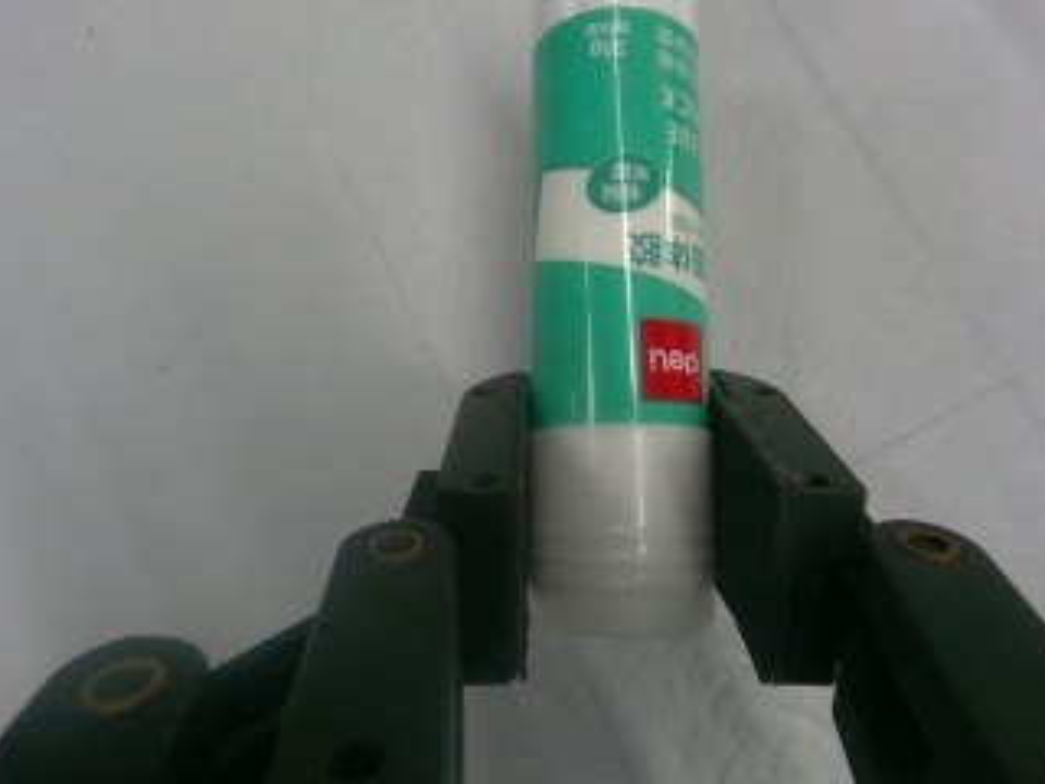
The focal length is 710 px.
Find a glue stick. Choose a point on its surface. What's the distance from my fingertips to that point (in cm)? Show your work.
Where the fingertips would meet: pixel (610, 432), depth ~ 11.2 cm
Glue stick: pixel (618, 338), depth ~ 7.6 cm
Forward = object depth - fingertip depth = 7.6 - 11.2 = -3.6 cm
Right of the fingertips ~ -0.2 cm
Down from the fingertips ~ -1.2 cm
Distance = sqrt(forward**2 + right**2 + down**2) = sqrt((-3.6)**2 + (-0.2)**2 + (-1.2)**2) = 3.8 cm
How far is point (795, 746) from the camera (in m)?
0.118
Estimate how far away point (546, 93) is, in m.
0.082
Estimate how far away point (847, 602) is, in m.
0.070
